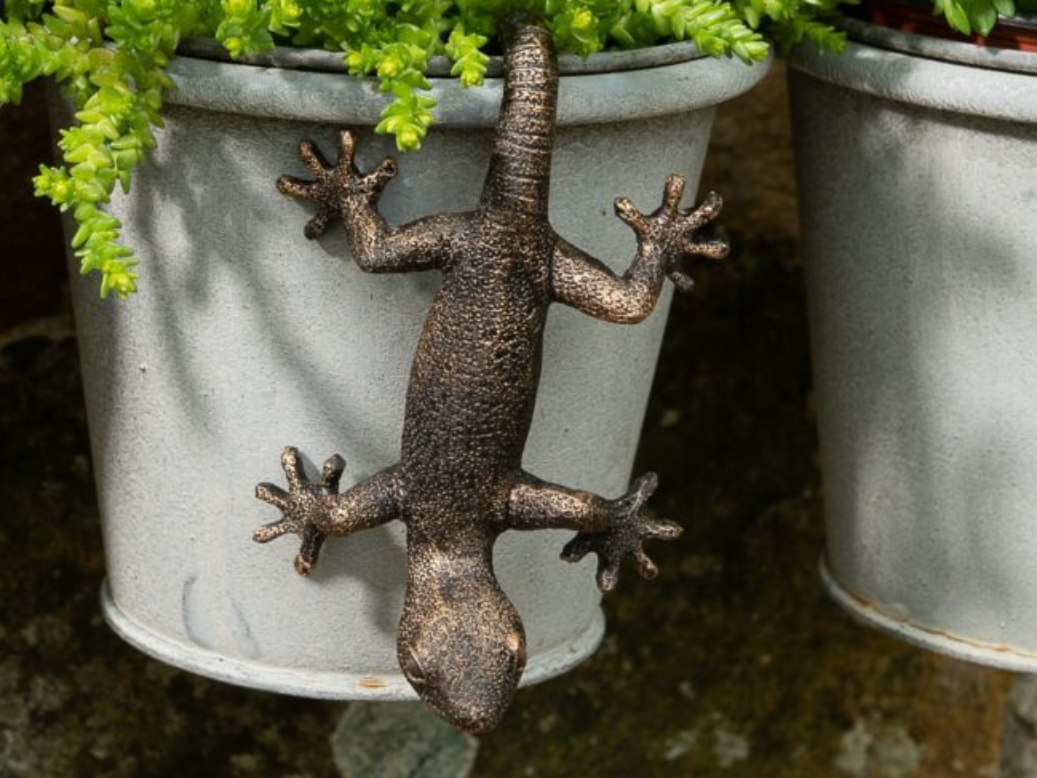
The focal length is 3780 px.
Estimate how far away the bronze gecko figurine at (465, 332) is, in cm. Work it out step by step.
Endpoints: (509, 27), (505, 710)
Actual size ≈ 15.8 cm
Apparent size = √((509 − 505)² + (710 − 27)²) = 683 px
Distance = focal length × actual size / apparent size = 3780 × 15.8 / 683 = 87.4 cm
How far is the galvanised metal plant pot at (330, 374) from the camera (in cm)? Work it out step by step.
Endpoints: (71, 299), (673, 299)
Actual size ≈ 14.3 cm
Apparent size = 673 − 71 = 602 px
Distance = focal length × actual size / apparent size = 3780 × 14.3 / 602 = 89.8 cm
